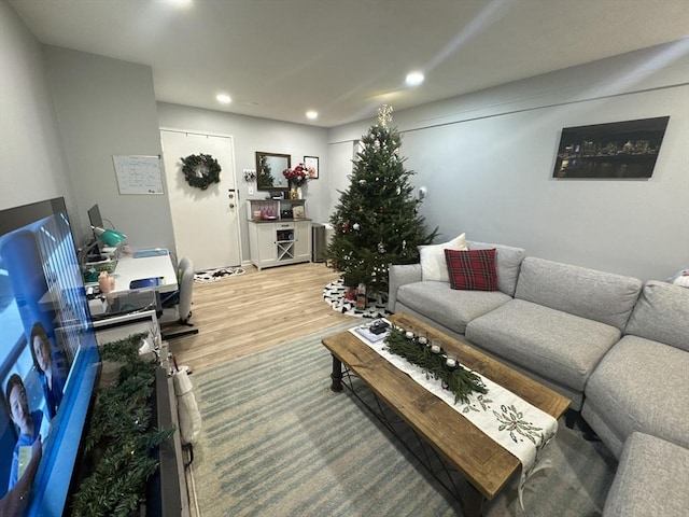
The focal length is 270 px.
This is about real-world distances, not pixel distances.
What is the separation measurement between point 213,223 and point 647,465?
4.64 metres

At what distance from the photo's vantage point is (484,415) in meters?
1.22

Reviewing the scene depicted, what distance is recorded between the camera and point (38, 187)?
1566 millimetres

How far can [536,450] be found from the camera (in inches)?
42.9

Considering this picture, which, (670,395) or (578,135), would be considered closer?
(670,395)

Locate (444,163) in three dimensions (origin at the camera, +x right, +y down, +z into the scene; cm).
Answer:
(119, -114, 326)

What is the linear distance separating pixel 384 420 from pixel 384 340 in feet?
1.53

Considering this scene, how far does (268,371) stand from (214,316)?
1.14m

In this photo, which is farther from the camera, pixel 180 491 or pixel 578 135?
pixel 578 135

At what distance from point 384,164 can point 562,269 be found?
73.0 inches

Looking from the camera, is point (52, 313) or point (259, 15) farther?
point (259, 15)

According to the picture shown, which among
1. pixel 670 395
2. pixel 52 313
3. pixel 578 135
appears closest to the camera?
pixel 52 313

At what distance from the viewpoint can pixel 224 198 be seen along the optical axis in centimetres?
418

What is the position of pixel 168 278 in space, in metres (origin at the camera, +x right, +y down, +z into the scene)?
(-1.24, 0.14, 1.92)

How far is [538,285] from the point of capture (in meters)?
2.25

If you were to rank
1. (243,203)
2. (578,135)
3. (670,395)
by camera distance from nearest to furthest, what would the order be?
(670,395) → (578,135) → (243,203)

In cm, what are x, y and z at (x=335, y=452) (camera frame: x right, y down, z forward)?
(-5, 104, 146)

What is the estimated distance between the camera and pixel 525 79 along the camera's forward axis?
251 cm

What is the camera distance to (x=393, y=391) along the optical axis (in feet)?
4.49

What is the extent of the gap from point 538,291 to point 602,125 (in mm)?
1388

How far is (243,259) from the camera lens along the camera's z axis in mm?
4574

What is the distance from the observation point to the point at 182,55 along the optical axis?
7.13 feet

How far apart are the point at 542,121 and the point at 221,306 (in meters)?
3.70
